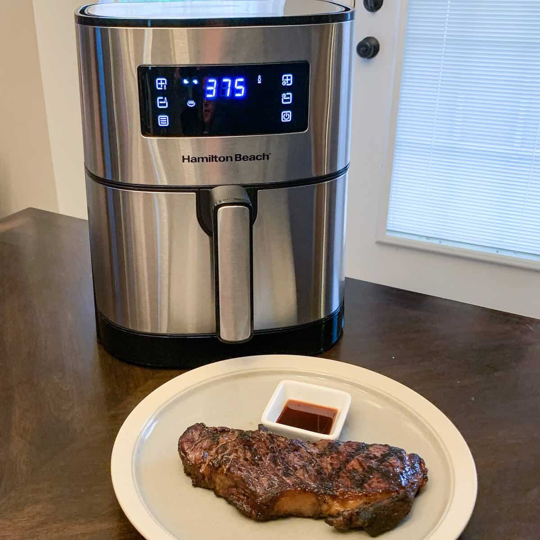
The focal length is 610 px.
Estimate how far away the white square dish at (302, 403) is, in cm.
64.1
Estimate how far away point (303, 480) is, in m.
0.515
